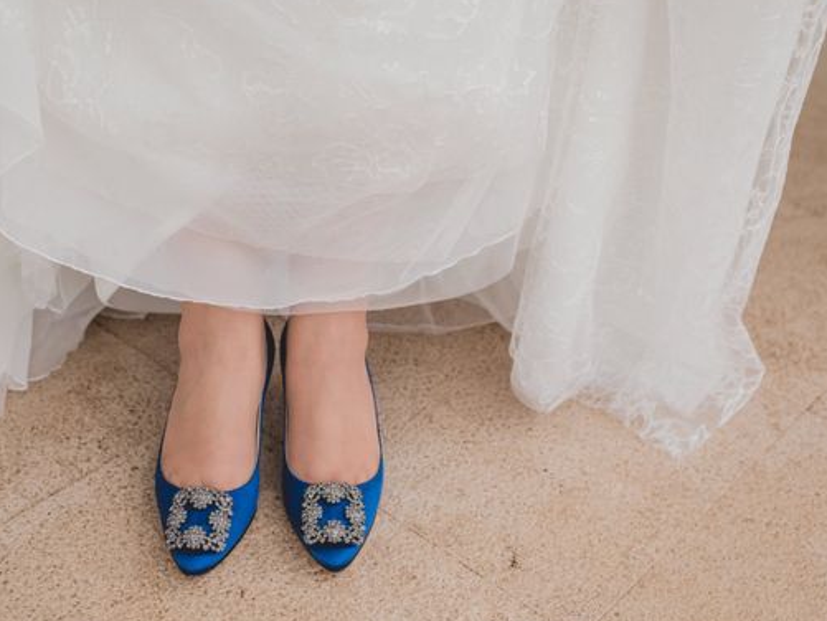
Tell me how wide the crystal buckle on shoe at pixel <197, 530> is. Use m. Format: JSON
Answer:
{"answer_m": 0.05}
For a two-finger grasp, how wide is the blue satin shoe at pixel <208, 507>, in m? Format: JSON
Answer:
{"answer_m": 0.07}
